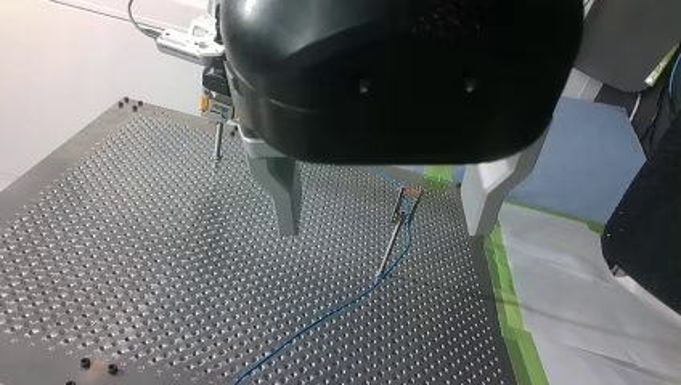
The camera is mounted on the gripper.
Range to pixel (606, 312)?
[1] 416 mm
[2] 887 mm
2
Of pixel (240, 141) and pixel (151, 334), which sits deeper in the scene?
[1] pixel (240, 141)
[2] pixel (151, 334)
1
Please determine whether pixel (530, 217) is closer to the camera than pixel (154, 220).
[1] Yes
[2] No
2
How far away does pixel (574, 257) sit from the point where this was shot?
[1] 724 mm
[2] 1023 mm
2
Could you tell me how far apart pixel (530, 217) and pixel (574, 257) really are?
[1] 506 mm
[2] 994 mm
[3] 257 mm
[4] 131 mm
4
what depth is pixel (562, 337) at
[1] 785 mm
[2] 335 mm
[3] 513 mm
1
